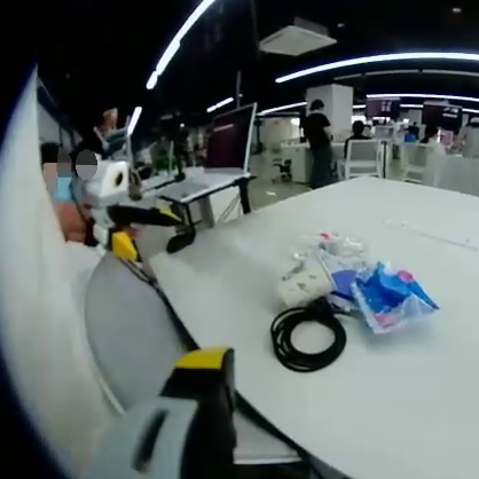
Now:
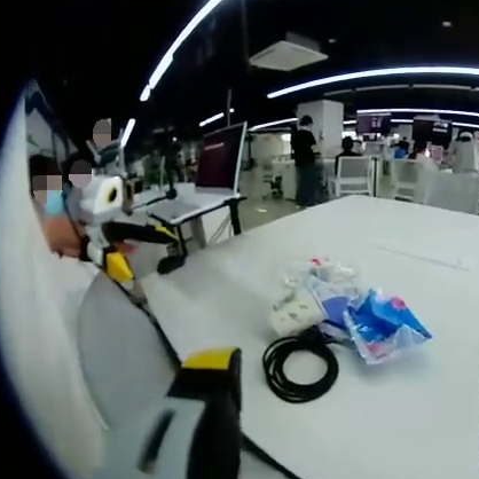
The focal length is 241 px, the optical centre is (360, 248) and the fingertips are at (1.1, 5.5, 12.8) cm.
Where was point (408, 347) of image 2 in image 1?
[415, 316]
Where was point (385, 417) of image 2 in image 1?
[391, 388]
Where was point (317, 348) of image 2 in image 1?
[325, 319]
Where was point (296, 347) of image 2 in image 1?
[303, 318]
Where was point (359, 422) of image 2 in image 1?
[365, 392]
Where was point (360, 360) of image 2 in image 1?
[367, 329]
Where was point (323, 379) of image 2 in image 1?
[330, 348]
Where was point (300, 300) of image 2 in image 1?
[309, 270]
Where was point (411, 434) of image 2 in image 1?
[417, 407]
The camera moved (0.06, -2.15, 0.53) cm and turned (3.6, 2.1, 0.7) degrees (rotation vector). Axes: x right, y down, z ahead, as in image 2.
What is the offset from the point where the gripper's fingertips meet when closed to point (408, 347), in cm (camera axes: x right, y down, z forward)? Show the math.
Same point in image 1: (415, 316)
Lens distortion: too large to triangulate
Depth ≈ 30.4 cm
Right of the camera ≈ 6.6 cm
Down from the camera ≈ 13.5 cm
From the fingertips = (right, down, depth) - fingertips = (6.6, 13.5, 30.4) - (1.1, 5.5, 12.8) = (5.5, 8.0, 17.6) cm
Is that point where the fingertips would close? no
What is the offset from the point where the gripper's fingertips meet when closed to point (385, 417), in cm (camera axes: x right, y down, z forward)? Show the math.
Same point in image 1: (391, 388)
Lens distortion: too large to triangulate
Depth ≈ 23.9 cm
Right of the camera ≈ 3.0 cm
Down from the camera ≈ 20.6 cm
From the fingertips = (right, down, depth) - fingertips = (3.0, 20.6, 23.9) - (1.1, 5.5, 12.8) = (1.9, 15.1, 11.1) cm
Is that point where the fingertips would close? no
